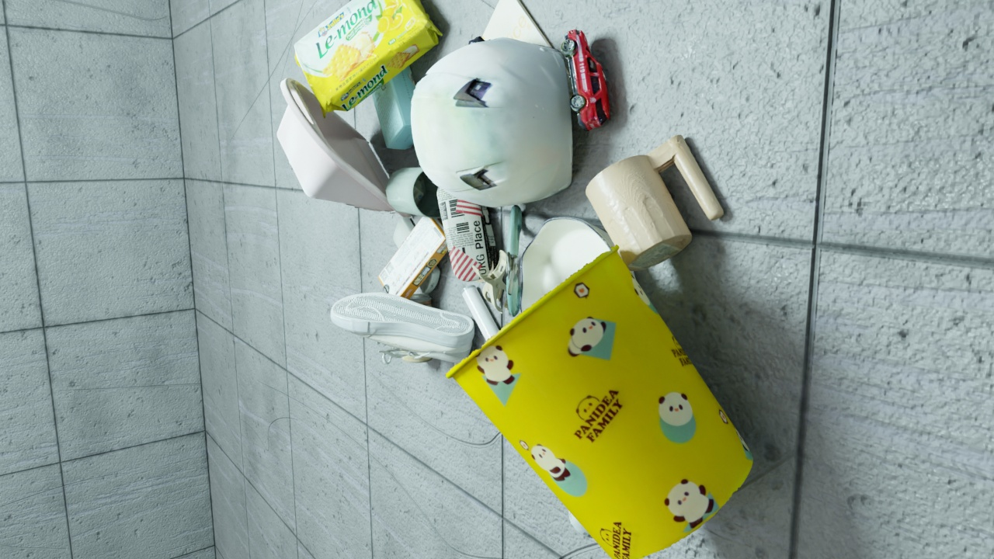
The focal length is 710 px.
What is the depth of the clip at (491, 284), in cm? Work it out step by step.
Edge pixels: (503, 250), (491, 308)
True size ≈ 8.9 cm
Size in the image = √((503 - 491)² + (308 - 250)²) = 59 px
Distance from the camera = focal length × true size / size in the image = 710 × 8.9 / 59 = 107.1 cm
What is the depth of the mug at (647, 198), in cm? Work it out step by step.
Edge pixels: (605, 230), (704, 174)
True size ≈ 12.6 cm
Size in the image = √((704 - 605)² + (230 - 174)²) = 114 px
Distance from the camera = focal length × true size / size in the image = 710 × 12.6 / 114 = 78.5 cm
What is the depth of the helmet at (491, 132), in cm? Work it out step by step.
Edge pixels: (491, 38), (491, 207)
True size ≈ 22.1 cm
Size in the image = 207 - 38 = 169 px
Distance from the camera = focal length × true size / size in the image = 710 × 22.1 / 169 = 92.8 cm
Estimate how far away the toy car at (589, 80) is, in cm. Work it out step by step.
Edge pixels: (577, 29), (594, 129)
True size ≈ 12.2 cm
Size in the image = √((594 - 577)² + (129 - 29)²) = 101 px
Distance from the camera = focal length × true size / size in the image = 710 × 12.2 / 101 = 85.8 cm
